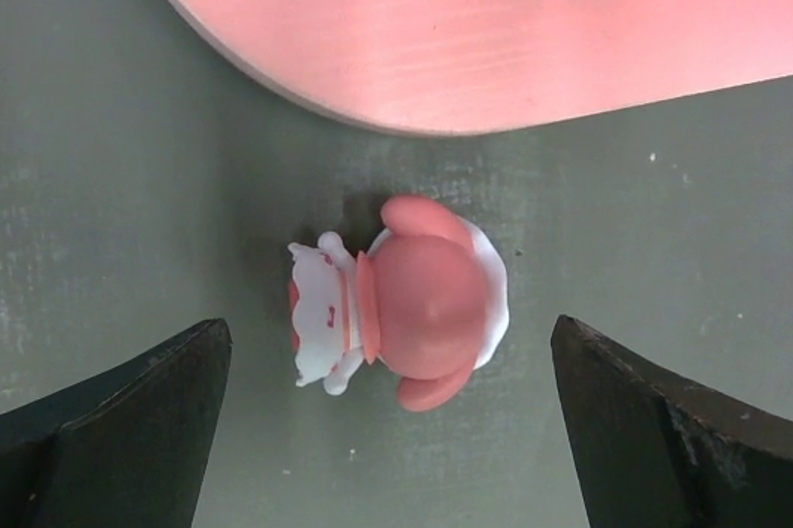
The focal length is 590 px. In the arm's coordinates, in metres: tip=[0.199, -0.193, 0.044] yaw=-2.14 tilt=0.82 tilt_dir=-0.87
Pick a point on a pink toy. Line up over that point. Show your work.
Pink toy: at (418, 304)
Spot straight below the gripper: (386, 326)
Error right in the picture ≈ 0.007 m
Error up in the picture ≈ 0.006 m
Picture right, in the arm's axes = (cos(yaw), sin(yaw)) = (cos(-2.14), sin(-2.14)) = (-0.539, -0.842)
Picture up, in the arm's axes = (-sin(yaw), cos(yaw)) = (0.842, -0.539)
Move = error right × picture right + error up × picture up = 0.007 × (-0.539, -0.842) + 0.006 × (0.842, -0.539) = (0.001, -0.009) m
Goal = tip + move = (0.199, -0.193) + (0.001, -0.009) = (0.200, -0.202) m
Length of the move = √(0.001² + (-0.009)²) = 0.009 m
Lined up before the move (within 0.02 m)? 0.009 < 0.02, so yes
